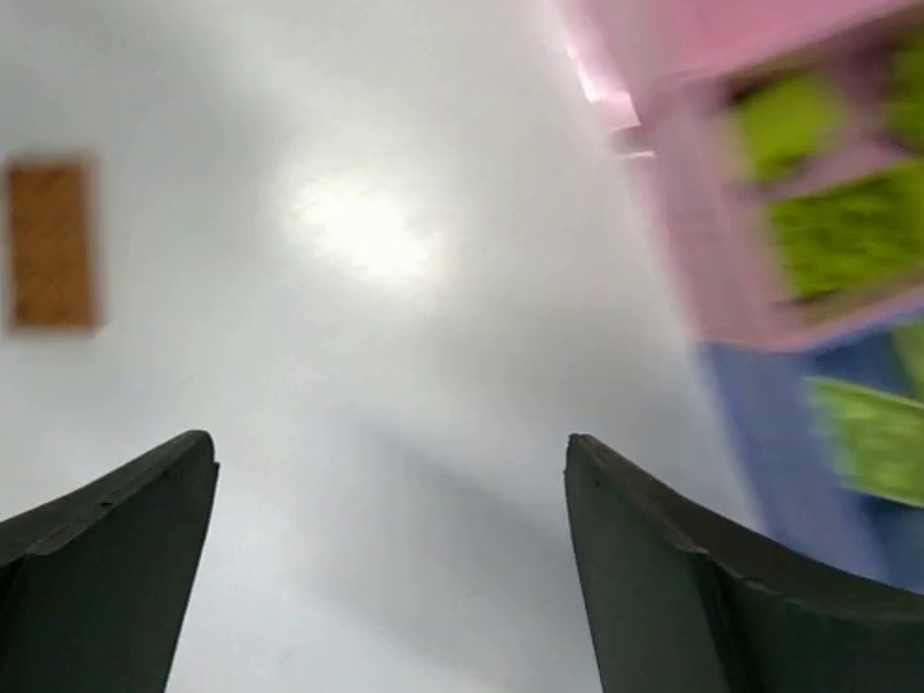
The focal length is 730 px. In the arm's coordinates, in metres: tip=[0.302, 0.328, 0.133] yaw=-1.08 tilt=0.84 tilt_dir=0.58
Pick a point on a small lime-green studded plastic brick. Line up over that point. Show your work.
Small lime-green studded plastic brick: pixel (893, 444)
Spot straight below the gripper: (435, 398)
Offset right in the image: about 0.148 m
Offset up in the image: about -0.011 m
Image right, in the arm's axes = (cos(yaw), sin(yaw)) = (cos(-1.08), sin(-1.08)) = (0.471, -0.882)
Image up, in the arm's axes = (-sin(yaw), cos(yaw)) = (0.882, 0.471)
Move = offset right * image right + offset up * image up = 0.148 * (0.471, -0.882) + (-0.011) * (0.882, 0.471) = (0.060, -0.136) m
Goal = tip + move = (0.302, 0.328) + (0.060, -0.136) = (0.362, 0.192) m
Length of the move = sqrt(0.060^2 + (-0.136)^2) = 0.149 m
Already lined up (within 0.02 m)? 0.149 >= 0.02, so no
